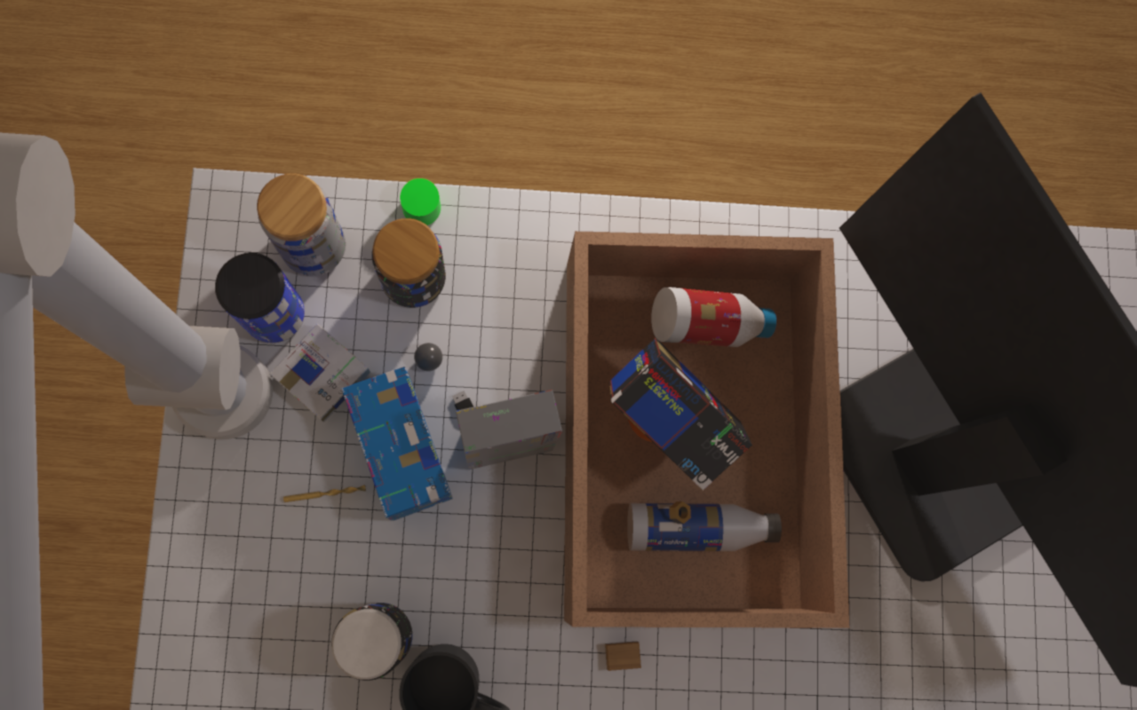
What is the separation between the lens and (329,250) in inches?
44.26

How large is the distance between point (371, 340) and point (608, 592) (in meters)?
0.363

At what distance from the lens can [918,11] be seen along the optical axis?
228.1 cm

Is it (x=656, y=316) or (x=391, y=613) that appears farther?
(x=656, y=316)

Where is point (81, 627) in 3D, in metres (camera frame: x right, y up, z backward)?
(-0.860, -0.480, -1.941)

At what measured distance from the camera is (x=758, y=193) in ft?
7.156

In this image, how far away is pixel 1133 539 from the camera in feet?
2.884

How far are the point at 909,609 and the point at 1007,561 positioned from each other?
12.1 cm

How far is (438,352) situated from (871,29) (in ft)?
4.949

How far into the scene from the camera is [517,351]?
3.871 ft

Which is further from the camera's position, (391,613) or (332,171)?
(332,171)

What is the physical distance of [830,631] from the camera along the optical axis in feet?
3.759

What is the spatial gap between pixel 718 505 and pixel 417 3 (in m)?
1.456

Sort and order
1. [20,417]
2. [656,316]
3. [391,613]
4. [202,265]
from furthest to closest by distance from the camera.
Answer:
[202,265] → [656,316] → [391,613] → [20,417]

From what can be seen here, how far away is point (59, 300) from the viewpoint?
2.230 feet

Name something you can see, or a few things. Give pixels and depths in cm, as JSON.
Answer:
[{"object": "monitor", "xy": [1001, 376], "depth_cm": 94.2}, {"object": "box", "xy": [679, 414], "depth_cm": 102.5}]

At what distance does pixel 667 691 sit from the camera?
3.685 feet

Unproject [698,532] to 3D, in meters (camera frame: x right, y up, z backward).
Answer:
(0.131, -0.179, -1.106)
